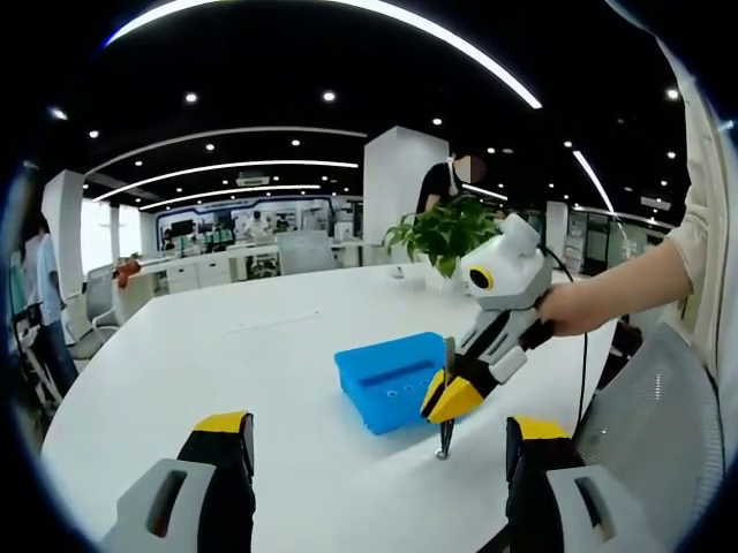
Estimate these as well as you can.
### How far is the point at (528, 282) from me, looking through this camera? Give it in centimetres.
approx. 18.1 centimetres

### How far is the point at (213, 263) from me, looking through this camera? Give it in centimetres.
approx. 203.2 centimetres

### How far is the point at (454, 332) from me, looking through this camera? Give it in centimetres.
approx. 51.0 centimetres

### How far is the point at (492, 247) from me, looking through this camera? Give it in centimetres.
approx. 19.7 centimetres

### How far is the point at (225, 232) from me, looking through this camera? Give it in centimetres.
approx. 401.0 centimetres

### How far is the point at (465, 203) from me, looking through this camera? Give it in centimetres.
approx. 72.4 centimetres

